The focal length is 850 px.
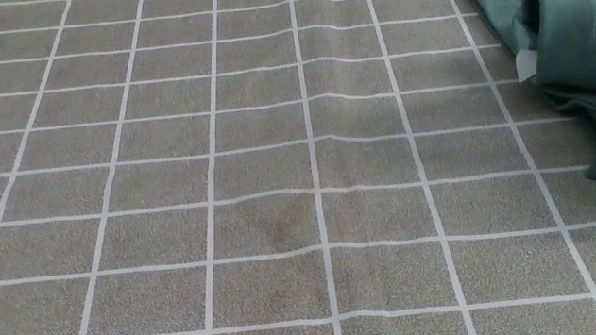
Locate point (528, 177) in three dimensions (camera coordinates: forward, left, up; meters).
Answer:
(0.374, -0.100, -0.005)

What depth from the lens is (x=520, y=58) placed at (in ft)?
1.471

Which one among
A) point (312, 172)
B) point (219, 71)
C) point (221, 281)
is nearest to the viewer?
point (221, 281)

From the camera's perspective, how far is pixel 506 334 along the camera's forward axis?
0.297m

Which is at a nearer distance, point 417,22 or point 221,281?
point 221,281

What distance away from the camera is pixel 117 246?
0.355 meters

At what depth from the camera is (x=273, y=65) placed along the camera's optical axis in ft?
1.567

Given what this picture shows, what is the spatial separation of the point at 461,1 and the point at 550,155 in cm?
16.9

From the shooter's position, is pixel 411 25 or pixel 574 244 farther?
pixel 411 25

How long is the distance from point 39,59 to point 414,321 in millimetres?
301

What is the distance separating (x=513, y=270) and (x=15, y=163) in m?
0.240

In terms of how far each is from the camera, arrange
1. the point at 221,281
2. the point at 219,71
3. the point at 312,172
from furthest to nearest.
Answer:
1. the point at 219,71
2. the point at 312,172
3. the point at 221,281

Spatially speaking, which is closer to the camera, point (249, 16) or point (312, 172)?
point (312, 172)

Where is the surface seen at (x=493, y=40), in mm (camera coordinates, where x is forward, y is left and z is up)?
(482, -107, 70)

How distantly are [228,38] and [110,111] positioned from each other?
0.315 feet

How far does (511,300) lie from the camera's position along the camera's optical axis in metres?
0.311

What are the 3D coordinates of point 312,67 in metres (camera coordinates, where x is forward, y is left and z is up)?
(0.470, -0.008, 0.054)

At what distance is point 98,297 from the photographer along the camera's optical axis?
1.078 ft

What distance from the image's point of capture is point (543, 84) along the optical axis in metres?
0.385

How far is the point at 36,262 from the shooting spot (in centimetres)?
34.9

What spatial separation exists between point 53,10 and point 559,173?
345 millimetres

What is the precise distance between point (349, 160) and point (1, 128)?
18.4 centimetres

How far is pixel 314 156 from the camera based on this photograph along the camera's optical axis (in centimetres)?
39.9
